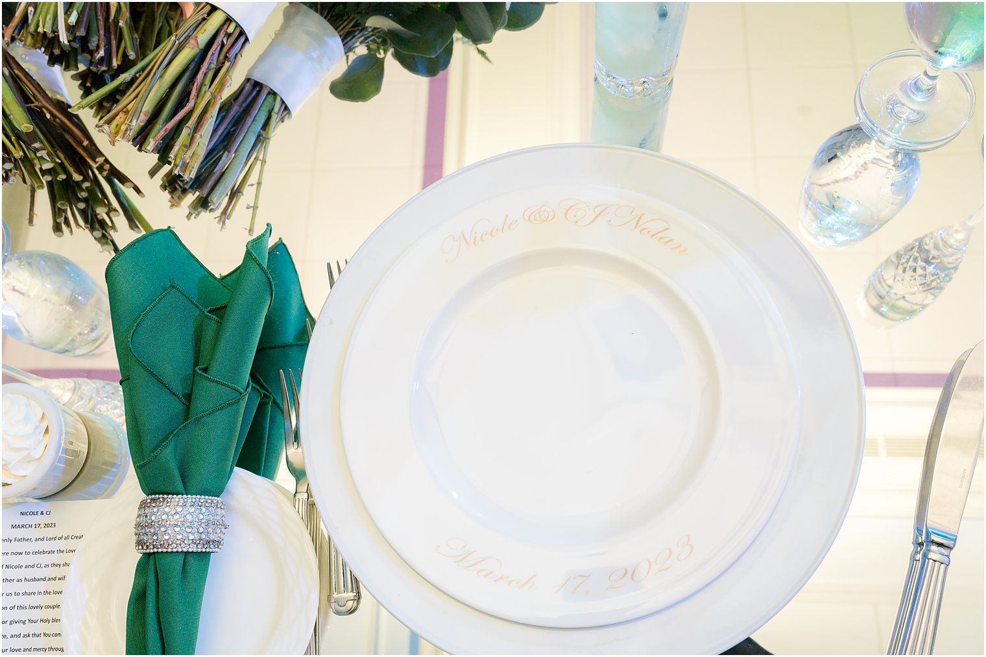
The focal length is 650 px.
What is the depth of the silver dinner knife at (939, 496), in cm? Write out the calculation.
Opposite edges: (977, 344), (908, 654)
Physical size across the view ≈ 20.1 cm
Apparent size = √((977 − 908)² + (654 − 344)²) = 318 px
Depth = focal length × physical size ÷ apparent size = 650 × 20.1 ÷ 318 = 41.1 cm
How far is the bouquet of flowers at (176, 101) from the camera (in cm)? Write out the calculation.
Opposite edges: (271, 2), (186, 179)
Physical size across the view ≈ 13.2 cm
Apparent size = √((271 − 186)² + (179 − 2)²) = 196 px
Depth = focal length × physical size ÷ apparent size = 650 × 13.2 ÷ 196 = 43.8 cm
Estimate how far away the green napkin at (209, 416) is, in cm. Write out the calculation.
Opposite edges: (168, 229), (190, 655)
Physical size across the view ≈ 24.1 cm
Apparent size = √((190 − 168)² + (655 − 229)²) = 427 px
Depth = focal length × physical size ÷ apparent size = 650 × 24.1 ÷ 427 = 36.7 cm
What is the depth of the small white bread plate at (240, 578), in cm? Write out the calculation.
Opposite edges: (65, 581), (319, 580)
Physical size across the view ≈ 14.3 cm
Apparent size = √((319 − 65)² + (581 − 580)²) = 254 px
Depth = focal length × physical size ÷ apparent size = 650 × 14.3 ÷ 254 = 36.6 cm
